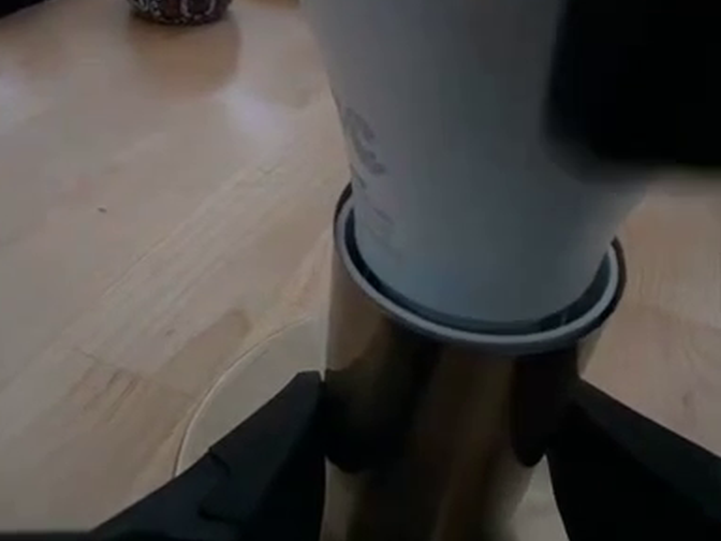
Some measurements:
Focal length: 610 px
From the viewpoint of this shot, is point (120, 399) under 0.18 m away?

yes

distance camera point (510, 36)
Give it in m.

0.044 m

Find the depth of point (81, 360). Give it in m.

0.140 m

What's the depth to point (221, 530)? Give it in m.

0.057 m

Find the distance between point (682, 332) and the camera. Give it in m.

0.161 m

